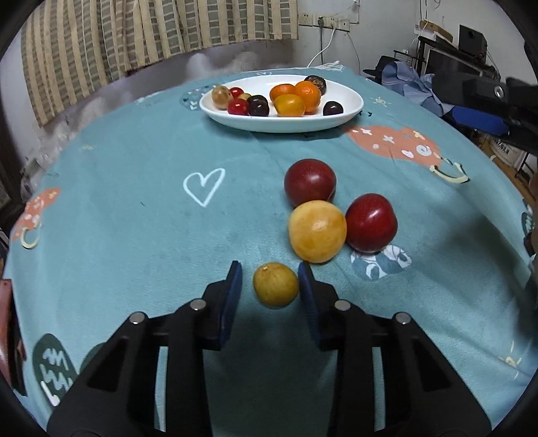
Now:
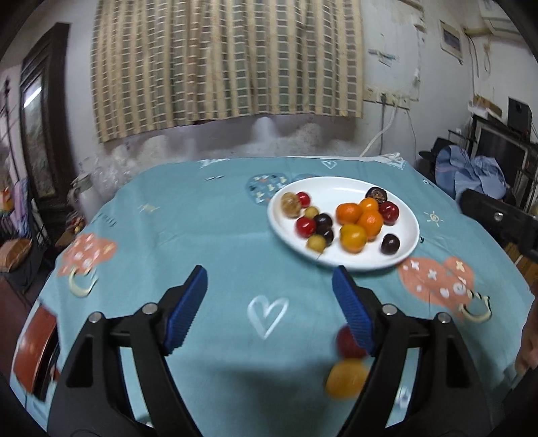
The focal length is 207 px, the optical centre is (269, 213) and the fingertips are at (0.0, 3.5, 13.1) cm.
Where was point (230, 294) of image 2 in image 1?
[164, 180]
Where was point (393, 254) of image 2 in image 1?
[337, 114]
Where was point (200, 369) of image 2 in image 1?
[134, 268]
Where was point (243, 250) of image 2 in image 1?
[177, 142]
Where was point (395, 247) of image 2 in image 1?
[339, 111]
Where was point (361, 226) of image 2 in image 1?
[297, 95]
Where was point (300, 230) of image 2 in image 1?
[233, 109]
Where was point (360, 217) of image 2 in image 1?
[296, 90]
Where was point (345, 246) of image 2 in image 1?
[281, 112]
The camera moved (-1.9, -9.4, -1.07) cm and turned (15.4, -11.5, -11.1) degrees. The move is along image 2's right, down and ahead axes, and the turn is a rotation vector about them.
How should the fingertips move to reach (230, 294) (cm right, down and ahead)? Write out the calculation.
In image 1: (164, 180)
Lens distortion: too large to triangulate
Depth ≈ 23.1 cm
Right of the camera ≈ -4.6 cm
Down from the camera ≈ 9.6 cm
From the fingertips = (right, down, depth) - fingertips = (-4.6, 9.6, 23.1) - (0.0, 3.5, 13.1) = (-4.6, 6.1, 10.0) cm
Between the fingers? no
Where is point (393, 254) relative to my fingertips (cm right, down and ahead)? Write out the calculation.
In image 1: (337, 114)
Lens distortion: too large to triangulate
Depth ≈ 25.7 cm
Right of the camera ≈ 18.1 cm
Down from the camera ≈ 5.9 cm
From the fingertips = (right, down, depth) - fingertips = (18.1, 5.9, 25.7) - (0.0, 3.5, 13.1) = (18.1, 2.4, 12.6) cm
Between the fingers? no
